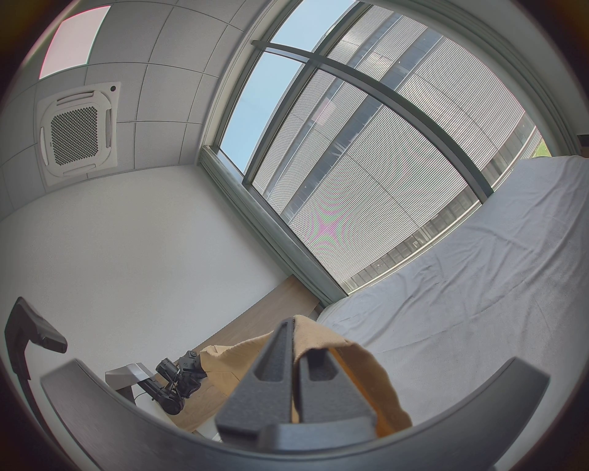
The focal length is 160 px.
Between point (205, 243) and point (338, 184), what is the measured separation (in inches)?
51.06

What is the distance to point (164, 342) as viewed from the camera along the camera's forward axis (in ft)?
2.33

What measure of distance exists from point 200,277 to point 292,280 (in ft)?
2.77

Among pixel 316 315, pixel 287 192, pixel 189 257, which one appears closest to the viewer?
pixel 189 257

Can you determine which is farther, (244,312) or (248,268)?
(248,268)

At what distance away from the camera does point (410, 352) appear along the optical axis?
1.238 ft

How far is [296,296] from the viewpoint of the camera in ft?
4.70

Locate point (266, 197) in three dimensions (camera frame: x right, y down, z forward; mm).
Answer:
(-320, -441, 1761)

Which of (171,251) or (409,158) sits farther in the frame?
(171,251)

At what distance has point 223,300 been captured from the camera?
3.708ft

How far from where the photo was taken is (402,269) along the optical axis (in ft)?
3.05

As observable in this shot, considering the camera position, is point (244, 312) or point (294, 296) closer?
point (244, 312)

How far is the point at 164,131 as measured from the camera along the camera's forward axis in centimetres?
132.9

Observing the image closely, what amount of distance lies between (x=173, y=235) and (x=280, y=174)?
119.1 centimetres

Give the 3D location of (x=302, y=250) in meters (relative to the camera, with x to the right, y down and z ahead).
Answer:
(0.072, 0.132, 1.477)

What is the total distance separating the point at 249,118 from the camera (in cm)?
158.5

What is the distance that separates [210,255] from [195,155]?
158.2 cm

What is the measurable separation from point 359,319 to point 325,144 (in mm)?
1313

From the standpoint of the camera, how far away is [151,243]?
3.521ft

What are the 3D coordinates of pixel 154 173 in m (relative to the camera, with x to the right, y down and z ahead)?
(-1.787, -0.792, 1.535)

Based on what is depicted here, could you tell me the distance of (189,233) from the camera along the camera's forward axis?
1344mm

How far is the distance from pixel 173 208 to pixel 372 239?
1.94 m

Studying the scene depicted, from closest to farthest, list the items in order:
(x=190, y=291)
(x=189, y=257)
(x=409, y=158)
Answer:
(x=409, y=158), (x=190, y=291), (x=189, y=257)
